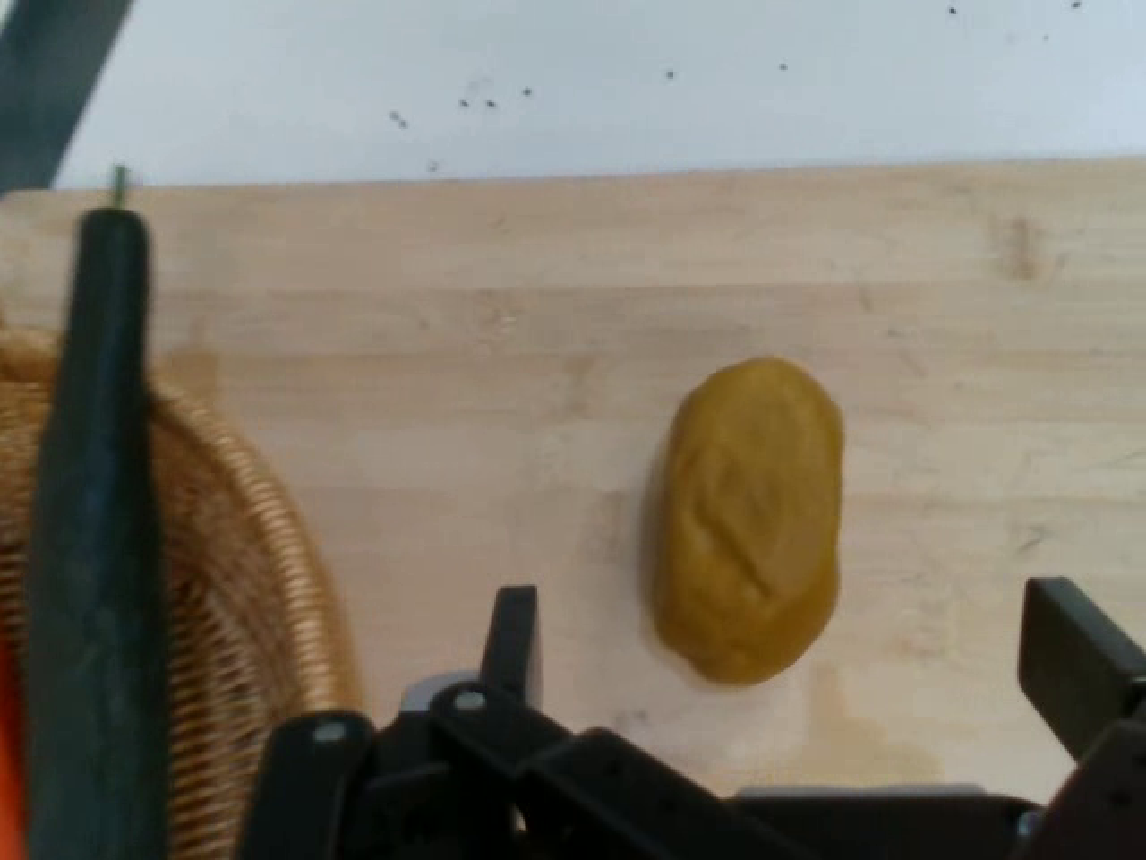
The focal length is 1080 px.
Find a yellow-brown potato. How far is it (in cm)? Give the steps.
Position in the image: (745, 583)
Endpoints: (741, 683), (755, 361)
Apparent size = √((755 − 741)² + (683 − 361)²) = 322 px
Physical size ≈ 9.5 cm
Distance from the camera = focal length × physical size / apparent size = 1080 × 9.5 / 322 = 31.9 cm
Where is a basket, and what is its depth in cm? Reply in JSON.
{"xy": [256, 649], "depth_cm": 31.4}
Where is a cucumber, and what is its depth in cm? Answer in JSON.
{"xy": [94, 586], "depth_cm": 27.4}
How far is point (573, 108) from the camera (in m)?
0.430
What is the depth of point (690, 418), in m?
0.324
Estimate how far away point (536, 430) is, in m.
0.374
